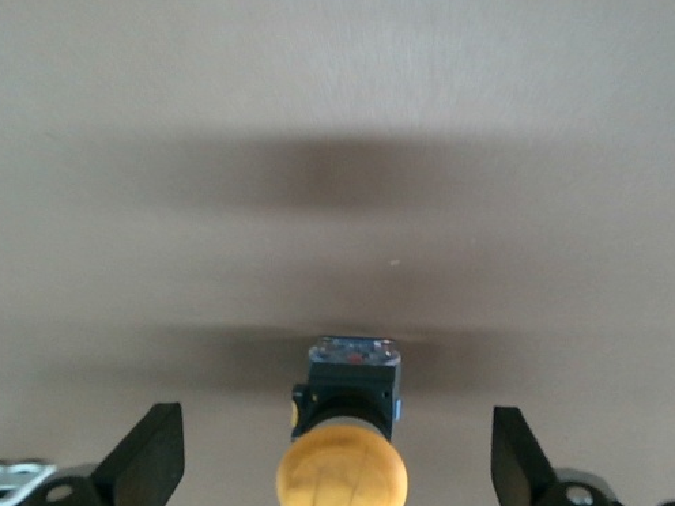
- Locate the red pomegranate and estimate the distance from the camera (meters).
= Not in frame
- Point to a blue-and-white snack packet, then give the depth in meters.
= Not in frame
